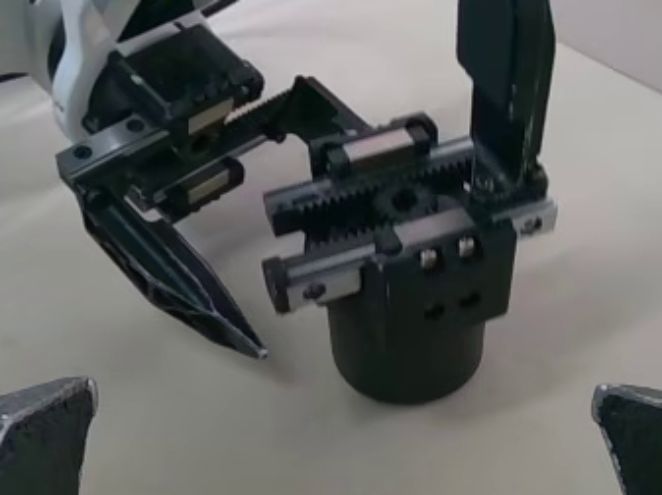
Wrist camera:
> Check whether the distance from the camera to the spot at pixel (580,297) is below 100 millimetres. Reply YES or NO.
NO.
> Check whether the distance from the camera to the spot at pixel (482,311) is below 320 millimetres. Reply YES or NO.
YES.
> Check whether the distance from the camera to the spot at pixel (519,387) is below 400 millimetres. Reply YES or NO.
YES.
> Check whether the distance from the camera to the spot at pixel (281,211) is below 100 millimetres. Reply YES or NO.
NO.
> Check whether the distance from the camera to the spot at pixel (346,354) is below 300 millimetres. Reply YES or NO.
YES.
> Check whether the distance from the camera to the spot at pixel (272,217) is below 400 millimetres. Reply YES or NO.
YES.
